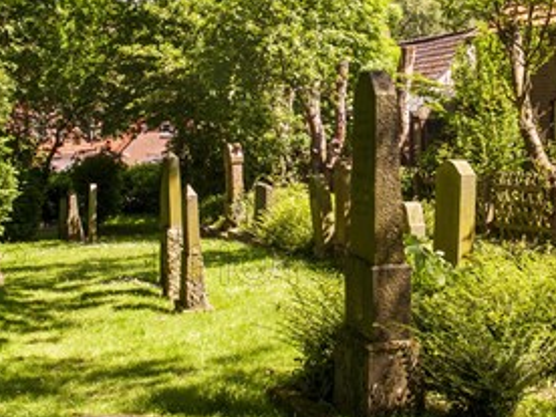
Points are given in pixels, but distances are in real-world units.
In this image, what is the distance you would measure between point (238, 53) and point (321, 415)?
16.1m

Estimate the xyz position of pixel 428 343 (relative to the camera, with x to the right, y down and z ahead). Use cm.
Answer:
(105, 94, 635)

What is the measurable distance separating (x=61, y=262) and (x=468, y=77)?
371 inches

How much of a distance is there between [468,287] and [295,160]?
20.2m

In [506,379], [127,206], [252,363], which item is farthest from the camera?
[127,206]

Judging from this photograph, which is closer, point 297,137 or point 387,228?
point 387,228

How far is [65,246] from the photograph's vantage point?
23.2 m

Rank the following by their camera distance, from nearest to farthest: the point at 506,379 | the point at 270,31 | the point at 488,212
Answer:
1. the point at 506,379
2. the point at 488,212
3. the point at 270,31

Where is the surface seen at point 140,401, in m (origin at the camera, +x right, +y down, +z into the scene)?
(-1.11, 1.57, 7.58)

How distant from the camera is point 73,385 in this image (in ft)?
27.0

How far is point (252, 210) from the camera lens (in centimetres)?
2308

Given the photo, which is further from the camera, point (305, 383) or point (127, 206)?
point (127, 206)

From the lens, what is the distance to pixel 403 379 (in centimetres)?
643

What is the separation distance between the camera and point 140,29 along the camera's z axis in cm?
3130

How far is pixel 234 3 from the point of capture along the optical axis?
21.8 meters

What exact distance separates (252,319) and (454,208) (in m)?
3.65

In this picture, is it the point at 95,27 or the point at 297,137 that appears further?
the point at 95,27

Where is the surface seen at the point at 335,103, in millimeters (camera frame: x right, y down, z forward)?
(1638, -2977, 25594)

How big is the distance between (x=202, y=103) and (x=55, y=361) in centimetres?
1907

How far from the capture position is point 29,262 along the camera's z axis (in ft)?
61.8

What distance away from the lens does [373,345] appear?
633 centimetres

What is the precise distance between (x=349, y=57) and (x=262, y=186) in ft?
12.7

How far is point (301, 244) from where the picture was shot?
18.2 m
